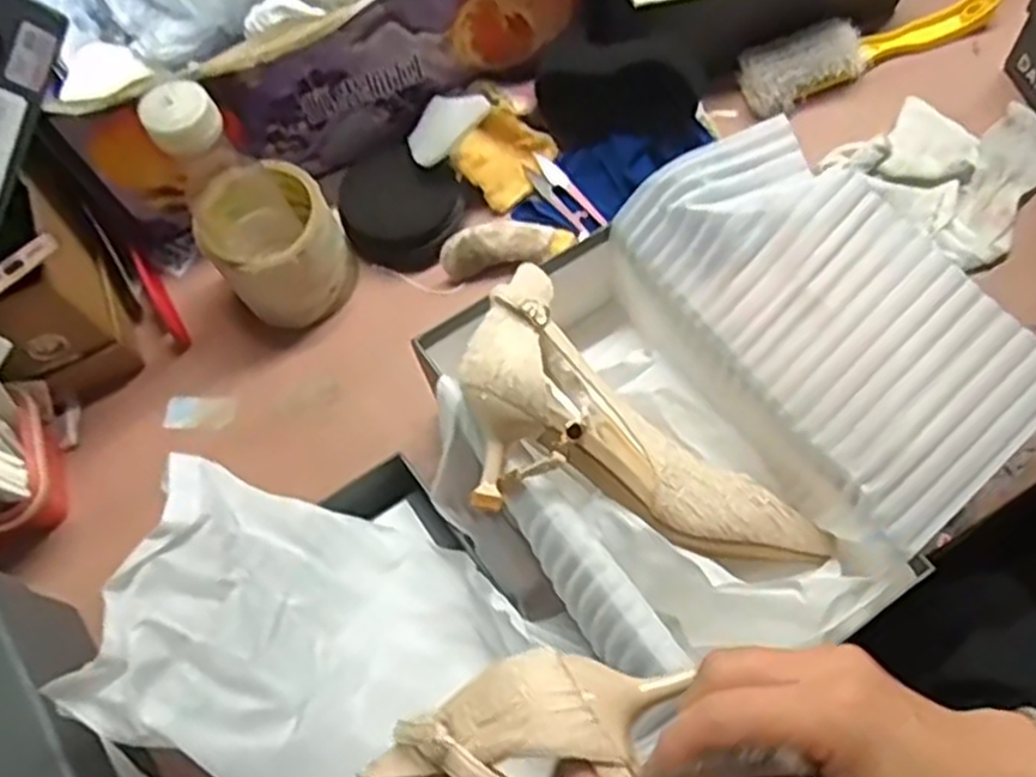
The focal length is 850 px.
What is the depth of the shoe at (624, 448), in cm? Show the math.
Edges: (512, 274), (822, 565)
Physical size across the line of sight ≈ 25.0 cm
Apparent size = sqrt((822 - 512)^2 + (565 - 274)^2) = 425 px
Depth = focal length * physical size / apparent size = 850 * 25.0 / 425 = 50.0 cm
